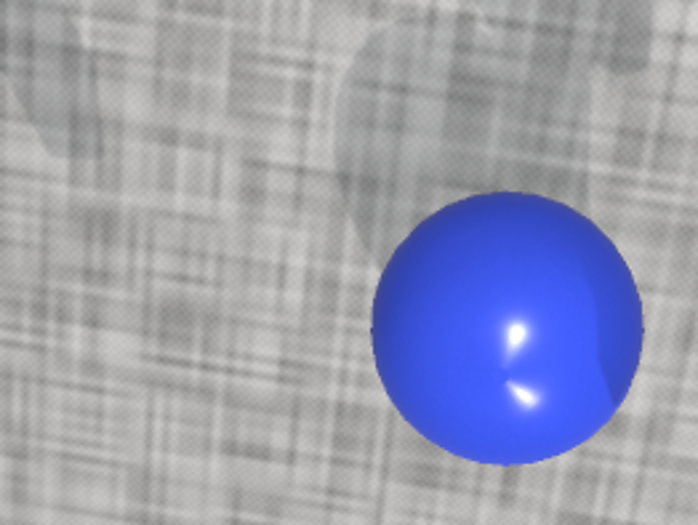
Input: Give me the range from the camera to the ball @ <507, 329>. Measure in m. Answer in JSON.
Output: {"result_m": 0.096}
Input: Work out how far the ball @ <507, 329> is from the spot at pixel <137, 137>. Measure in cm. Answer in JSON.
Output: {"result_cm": 8.5}
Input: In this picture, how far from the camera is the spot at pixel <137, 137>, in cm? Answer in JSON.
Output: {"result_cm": 14.8}
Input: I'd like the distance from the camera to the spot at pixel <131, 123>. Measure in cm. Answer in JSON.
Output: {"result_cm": 14.8}
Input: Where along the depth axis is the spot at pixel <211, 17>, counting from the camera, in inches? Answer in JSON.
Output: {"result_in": 5.5}
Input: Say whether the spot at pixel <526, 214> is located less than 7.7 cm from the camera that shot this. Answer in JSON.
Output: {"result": false}
